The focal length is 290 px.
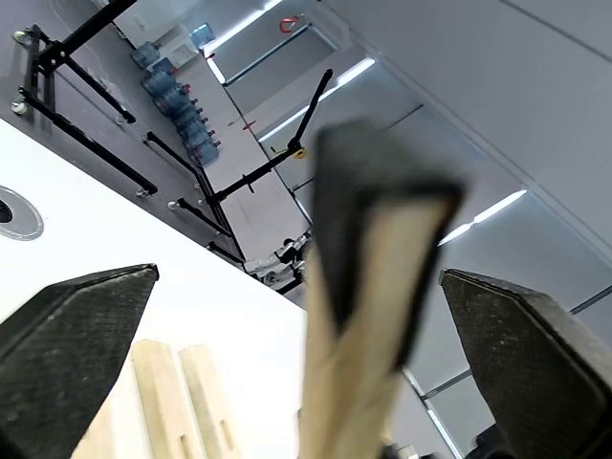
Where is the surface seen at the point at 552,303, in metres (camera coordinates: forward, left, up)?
(0.064, -0.054, -0.012)

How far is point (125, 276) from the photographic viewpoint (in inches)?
3.18

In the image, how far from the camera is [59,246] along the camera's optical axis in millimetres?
288

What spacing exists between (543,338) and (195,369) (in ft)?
1.153

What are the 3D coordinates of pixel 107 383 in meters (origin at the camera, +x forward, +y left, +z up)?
(0.072, 0.049, -0.033)

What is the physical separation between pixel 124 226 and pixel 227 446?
30.9cm

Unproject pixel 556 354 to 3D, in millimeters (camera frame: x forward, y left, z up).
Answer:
(54, -47, -19)

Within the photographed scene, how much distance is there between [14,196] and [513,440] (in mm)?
392

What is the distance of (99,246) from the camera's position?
339 mm

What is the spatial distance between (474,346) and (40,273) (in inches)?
12.93

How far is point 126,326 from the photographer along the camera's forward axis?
0.080 metres

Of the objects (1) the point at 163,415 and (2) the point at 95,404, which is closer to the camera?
(2) the point at 95,404

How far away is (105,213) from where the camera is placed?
0.382 metres

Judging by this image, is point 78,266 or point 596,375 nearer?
point 596,375

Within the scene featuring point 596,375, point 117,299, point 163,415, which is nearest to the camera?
point 596,375

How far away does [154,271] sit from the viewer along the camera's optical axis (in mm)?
94

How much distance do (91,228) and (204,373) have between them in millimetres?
216

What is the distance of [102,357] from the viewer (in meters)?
0.070

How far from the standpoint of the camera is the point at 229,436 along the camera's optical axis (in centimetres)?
31.7

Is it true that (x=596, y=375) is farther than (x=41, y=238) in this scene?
No

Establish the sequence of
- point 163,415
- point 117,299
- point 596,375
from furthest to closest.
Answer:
1. point 163,415
2. point 117,299
3. point 596,375

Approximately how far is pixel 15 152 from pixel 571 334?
44.7 centimetres

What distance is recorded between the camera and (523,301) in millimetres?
64
